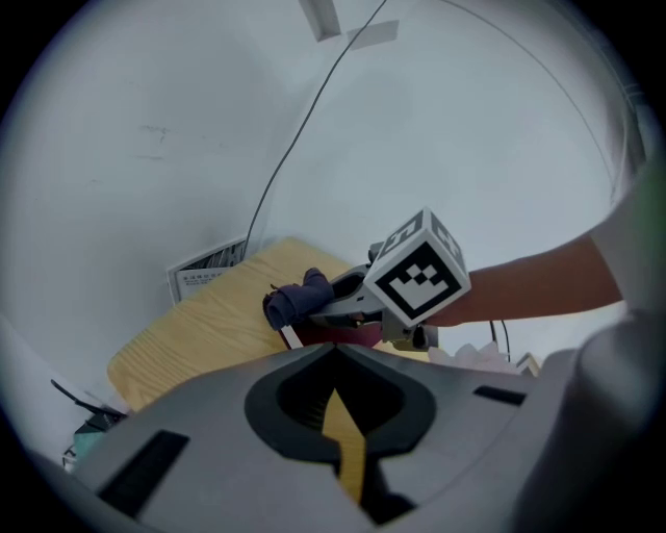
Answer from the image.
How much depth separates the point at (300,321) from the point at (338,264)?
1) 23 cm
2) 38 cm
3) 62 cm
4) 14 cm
2)

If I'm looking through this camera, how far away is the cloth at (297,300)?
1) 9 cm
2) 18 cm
2)

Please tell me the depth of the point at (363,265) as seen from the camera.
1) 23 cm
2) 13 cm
1)

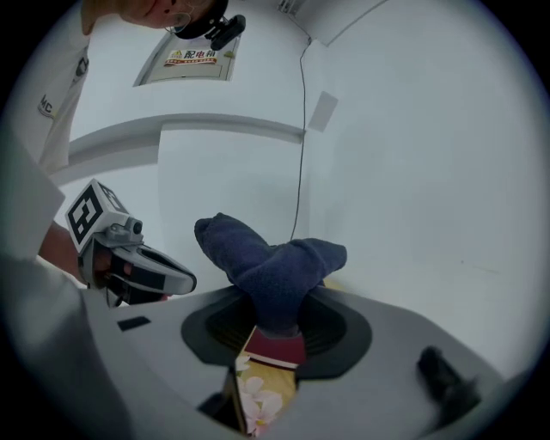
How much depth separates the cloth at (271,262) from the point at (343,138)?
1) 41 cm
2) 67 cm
1)

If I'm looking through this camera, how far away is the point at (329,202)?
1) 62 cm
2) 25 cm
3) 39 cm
1)

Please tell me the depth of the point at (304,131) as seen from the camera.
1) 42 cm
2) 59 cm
2)

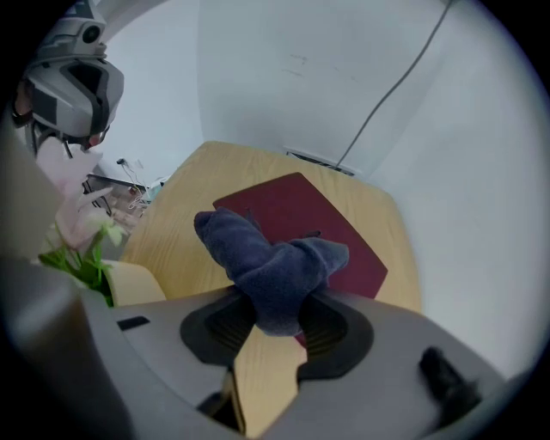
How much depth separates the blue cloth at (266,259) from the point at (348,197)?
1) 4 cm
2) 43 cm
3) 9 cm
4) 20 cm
4)

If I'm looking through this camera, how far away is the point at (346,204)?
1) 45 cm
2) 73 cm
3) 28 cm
3)

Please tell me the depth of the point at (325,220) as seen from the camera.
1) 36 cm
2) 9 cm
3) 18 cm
3)

